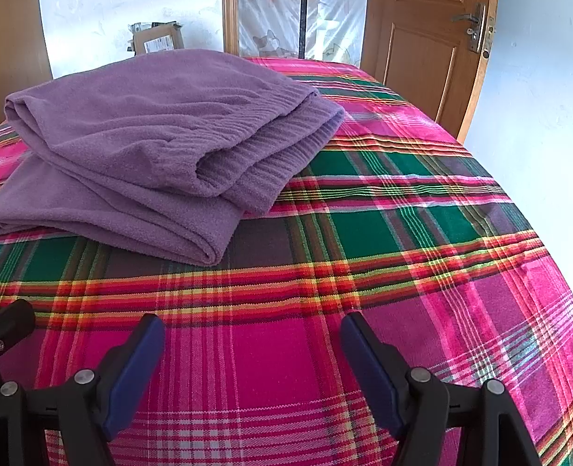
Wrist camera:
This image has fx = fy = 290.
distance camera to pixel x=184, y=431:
8.9 cm
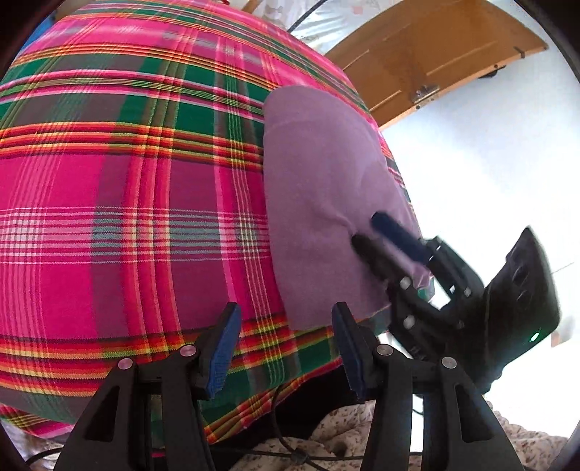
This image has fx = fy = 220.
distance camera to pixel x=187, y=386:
5.7 cm
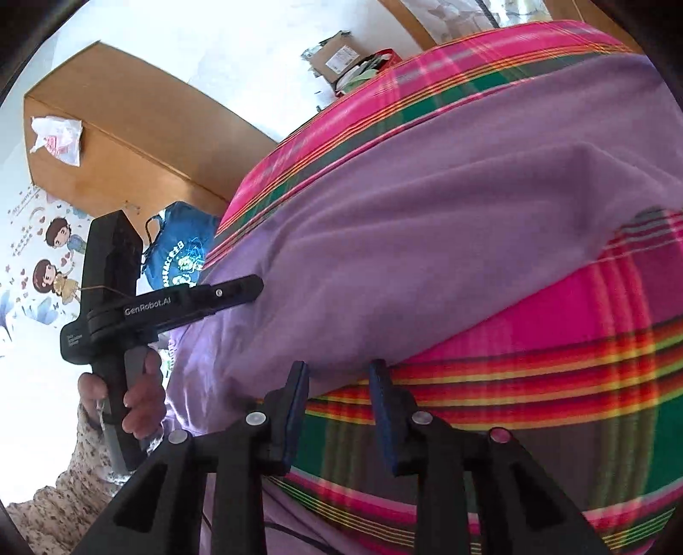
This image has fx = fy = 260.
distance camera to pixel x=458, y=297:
10.5 cm
